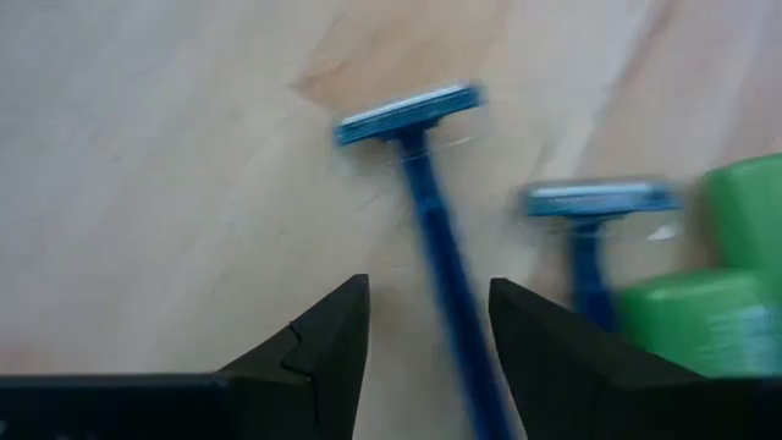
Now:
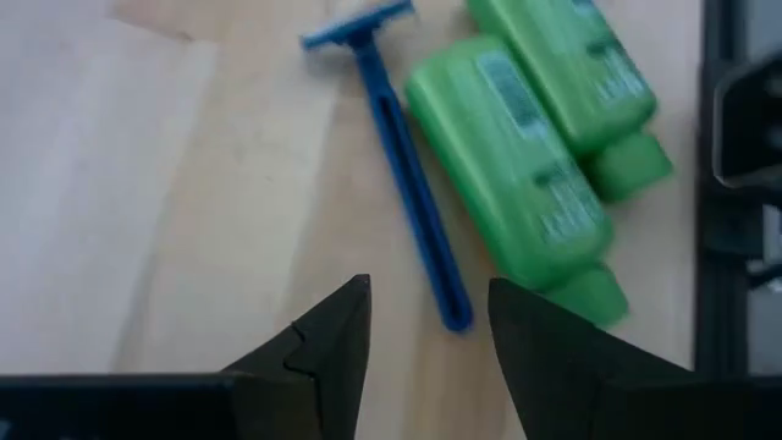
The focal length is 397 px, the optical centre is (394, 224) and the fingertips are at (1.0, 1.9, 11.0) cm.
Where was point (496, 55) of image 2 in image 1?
[754, 311]
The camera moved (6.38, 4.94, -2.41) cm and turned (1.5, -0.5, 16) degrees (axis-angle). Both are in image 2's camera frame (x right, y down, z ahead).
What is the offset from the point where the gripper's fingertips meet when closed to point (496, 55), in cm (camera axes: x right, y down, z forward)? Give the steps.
Match in image 1: (754, 311)
Lens distortion: small
With the camera's turn undone = (754, 311) rotated by (-1.5, 0.5, -16) degrees = (773, 218)
Parallax in x = 773 − 496 = 277 px
Pixels from centre = 773 − 394 = 379 px
Depth = (focal length × move right − pixels from centre × move ahead) / parallax = (397 × 6.38 − 379 × (-2.41)) / 277 = (2532.86 − (-913.39)) / 277 = 3446.25 / 277 = 12.4 cm
Right of the camera = (x − centre x) × depth / focal length = (496 − 394) × 12.4 / 397 = 3.2 cm
Down from the camera = (y − centre y) × depth / focal length = (55 − 224) × 12.4 / 397 = -5.3 cm
Offset = (right, down, depth) − fingertips = (3.2, -5.3, 12.4) − (1.0, 1.9, 11.0) = (2.2, -7.2, 1.4) cm
Between the fingers? no
